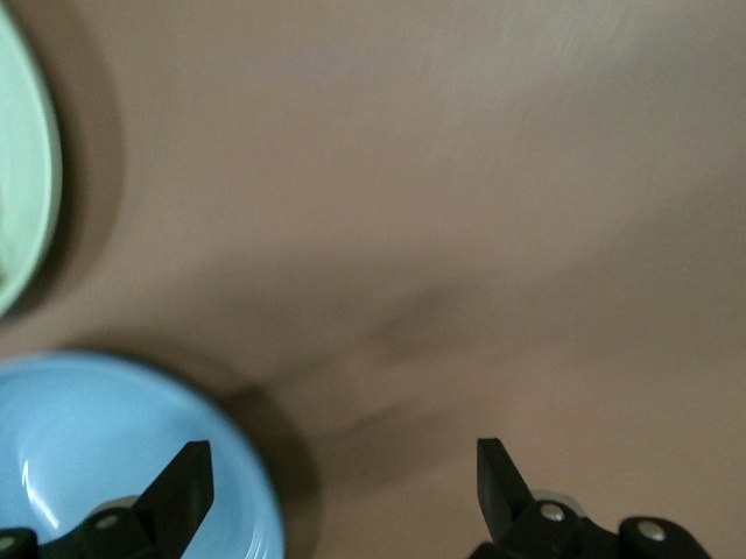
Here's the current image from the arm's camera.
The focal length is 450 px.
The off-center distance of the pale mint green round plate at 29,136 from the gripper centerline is 147mm to the left.
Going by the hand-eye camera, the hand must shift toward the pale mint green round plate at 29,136 up.
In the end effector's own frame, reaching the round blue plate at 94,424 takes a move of 143mm to the left, 29mm down and 81mm forward.
